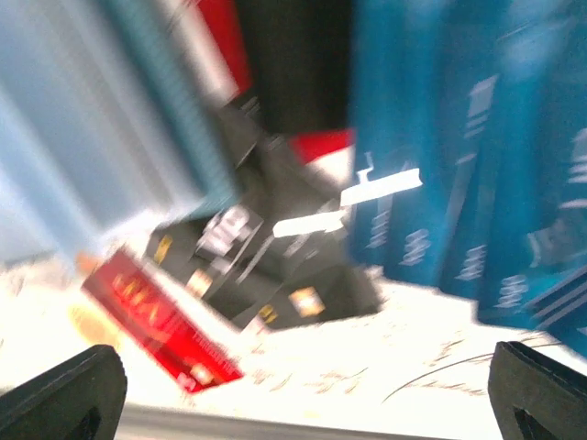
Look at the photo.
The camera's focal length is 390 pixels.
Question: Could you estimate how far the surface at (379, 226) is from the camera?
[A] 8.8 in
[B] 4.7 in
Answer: [B] 4.7 in

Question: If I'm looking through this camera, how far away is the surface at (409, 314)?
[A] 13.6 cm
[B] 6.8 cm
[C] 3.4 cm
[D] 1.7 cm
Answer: [A] 13.6 cm

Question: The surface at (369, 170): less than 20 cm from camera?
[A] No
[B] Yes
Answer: [B] Yes

